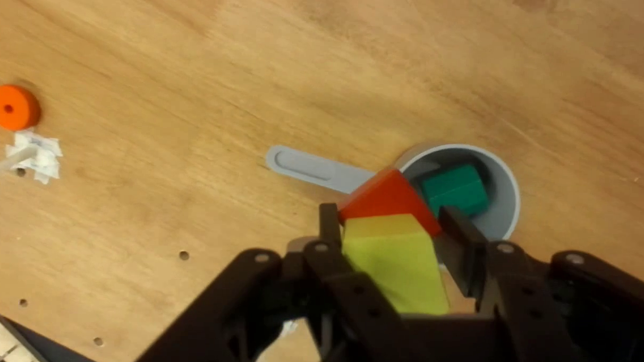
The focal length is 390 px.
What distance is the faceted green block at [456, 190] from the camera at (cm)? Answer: 28 centimetres
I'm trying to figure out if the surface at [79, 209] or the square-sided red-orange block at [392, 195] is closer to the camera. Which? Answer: the square-sided red-orange block at [392, 195]
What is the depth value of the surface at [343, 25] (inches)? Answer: 11 inches
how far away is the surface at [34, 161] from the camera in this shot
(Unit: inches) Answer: 13 inches
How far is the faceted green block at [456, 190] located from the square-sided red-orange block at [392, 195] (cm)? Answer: 13 centimetres
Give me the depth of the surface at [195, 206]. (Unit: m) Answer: 0.34 metres
